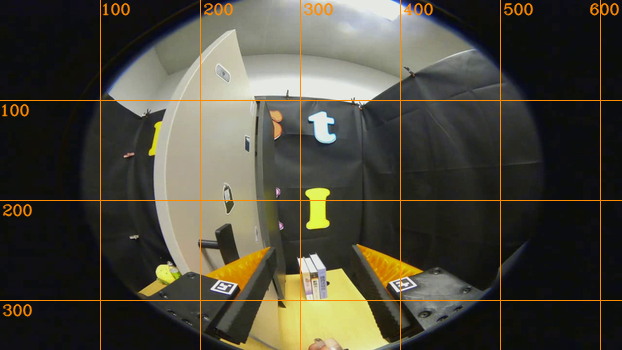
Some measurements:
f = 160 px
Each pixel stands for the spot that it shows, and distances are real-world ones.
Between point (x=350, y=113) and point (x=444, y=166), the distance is 0.819 m.
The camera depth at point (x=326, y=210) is 1.006 m.
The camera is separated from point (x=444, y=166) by 0.529 m.
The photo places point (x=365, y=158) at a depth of 1.058 m.
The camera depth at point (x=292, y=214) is 0.958 m.
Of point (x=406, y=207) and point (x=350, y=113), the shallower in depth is point (x=406, y=207).
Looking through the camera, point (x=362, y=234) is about 1.056 m away.
